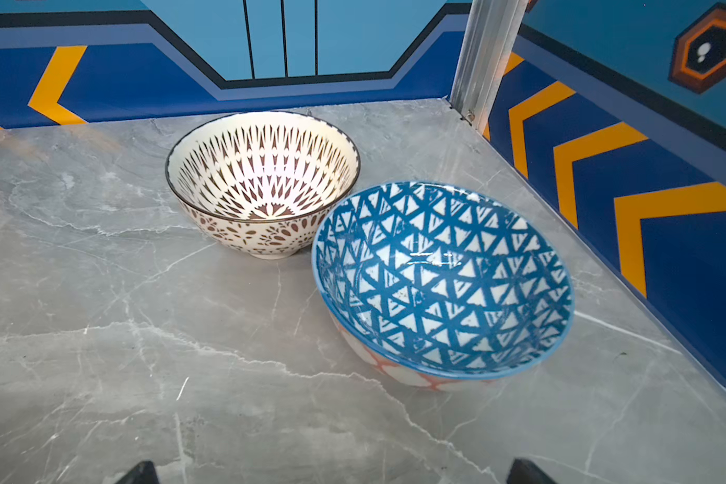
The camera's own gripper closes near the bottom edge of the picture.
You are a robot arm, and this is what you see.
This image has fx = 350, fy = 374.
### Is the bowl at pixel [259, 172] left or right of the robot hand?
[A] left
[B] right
A

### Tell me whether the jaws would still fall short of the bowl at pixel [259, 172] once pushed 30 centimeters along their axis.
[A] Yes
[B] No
B

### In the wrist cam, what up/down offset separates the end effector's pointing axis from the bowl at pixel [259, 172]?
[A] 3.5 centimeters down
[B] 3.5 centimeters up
B

